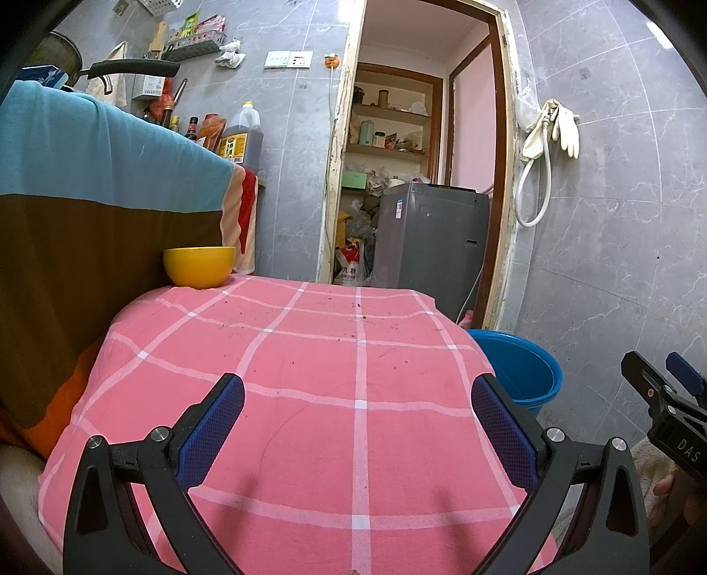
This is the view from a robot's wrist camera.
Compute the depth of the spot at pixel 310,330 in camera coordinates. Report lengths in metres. 0.311
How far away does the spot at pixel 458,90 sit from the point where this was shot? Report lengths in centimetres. 155.4
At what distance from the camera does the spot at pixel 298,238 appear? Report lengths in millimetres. 871
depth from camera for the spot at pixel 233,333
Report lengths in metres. 0.270
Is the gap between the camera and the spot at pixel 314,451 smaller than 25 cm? yes
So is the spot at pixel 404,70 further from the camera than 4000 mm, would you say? no
